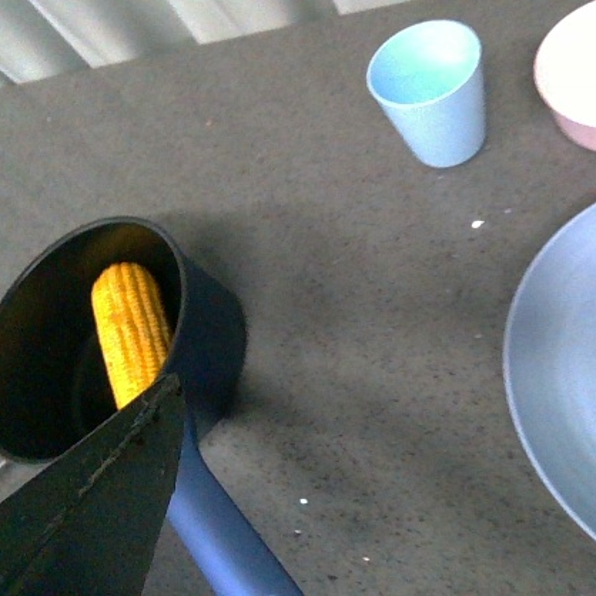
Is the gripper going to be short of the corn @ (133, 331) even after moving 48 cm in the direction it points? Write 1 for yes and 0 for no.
0
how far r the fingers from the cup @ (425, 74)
~34.0 cm
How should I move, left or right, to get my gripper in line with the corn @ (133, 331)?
left
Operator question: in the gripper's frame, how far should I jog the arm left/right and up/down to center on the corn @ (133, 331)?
17.2 cm to the left, 17.2 cm down
